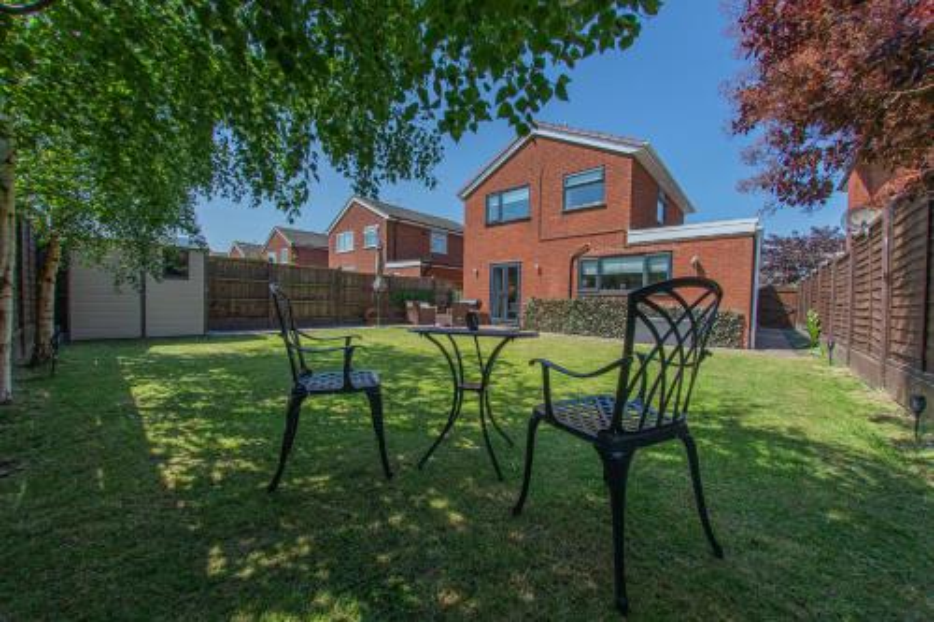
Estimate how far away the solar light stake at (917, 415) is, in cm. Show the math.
Opposite edges: (917, 393), (917, 442)
True size: about 39.0 cm
Size in the image = 442 - 393 = 49 px
Focal length: about 390 px
Distance = focal length * true size / size in the image = 390 * 39.0 / 49 = 310.4 cm
